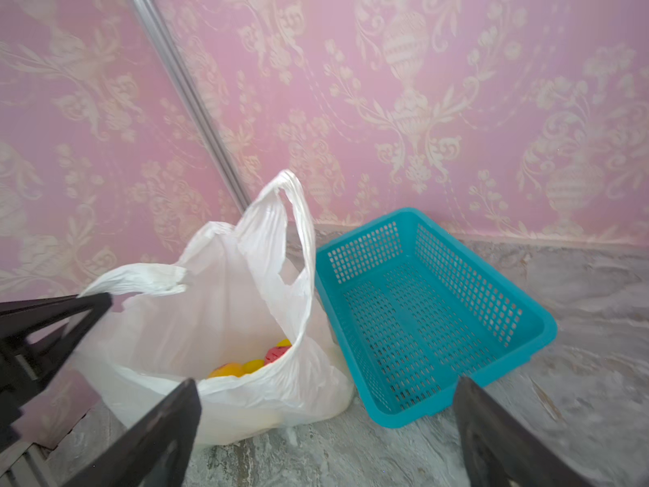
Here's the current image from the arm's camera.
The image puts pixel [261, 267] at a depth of 0.338 m.
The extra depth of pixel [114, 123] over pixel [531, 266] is 0.106 m.
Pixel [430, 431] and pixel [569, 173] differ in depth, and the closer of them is pixel [430, 431].
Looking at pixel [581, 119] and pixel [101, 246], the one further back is pixel [101, 246].
